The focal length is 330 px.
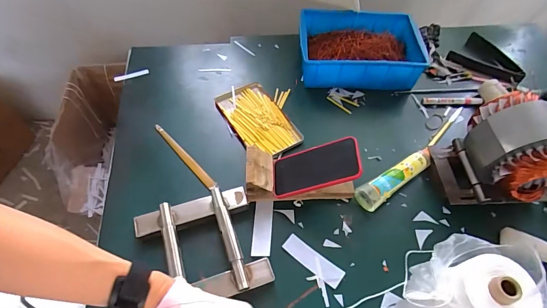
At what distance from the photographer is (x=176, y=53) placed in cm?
80.9

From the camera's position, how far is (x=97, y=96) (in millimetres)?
1261

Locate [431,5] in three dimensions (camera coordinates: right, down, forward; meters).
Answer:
(0.603, -0.568, 1.266)

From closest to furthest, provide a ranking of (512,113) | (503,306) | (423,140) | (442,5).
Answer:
1. (503,306)
2. (512,113)
3. (423,140)
4. (442,5)

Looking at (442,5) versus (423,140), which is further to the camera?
(442,5)

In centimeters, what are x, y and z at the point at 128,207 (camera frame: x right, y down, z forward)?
(-28.3, 10.4, 64.5)

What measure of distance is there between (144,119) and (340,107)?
437 mm

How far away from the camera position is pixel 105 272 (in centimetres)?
33.2

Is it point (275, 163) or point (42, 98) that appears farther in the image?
point (42, 98)

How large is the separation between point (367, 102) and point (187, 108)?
0.42 metres

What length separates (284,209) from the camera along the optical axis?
2.008ft

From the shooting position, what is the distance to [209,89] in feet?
2.55

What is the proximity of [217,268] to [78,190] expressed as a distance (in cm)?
77.2

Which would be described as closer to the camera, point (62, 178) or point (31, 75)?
point (62, 178)

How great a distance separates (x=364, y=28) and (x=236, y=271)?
681 mm

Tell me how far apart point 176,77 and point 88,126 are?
651 millimetres

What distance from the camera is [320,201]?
631 millimetres

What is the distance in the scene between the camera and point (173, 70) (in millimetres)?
790

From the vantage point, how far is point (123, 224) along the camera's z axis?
0.64 meters

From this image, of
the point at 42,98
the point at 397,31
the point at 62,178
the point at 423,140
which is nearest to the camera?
the point at 423,140

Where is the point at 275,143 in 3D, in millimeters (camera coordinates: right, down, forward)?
(3, -22, 693)

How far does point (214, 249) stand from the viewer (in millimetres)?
564

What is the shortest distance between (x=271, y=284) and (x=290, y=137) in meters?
0.29
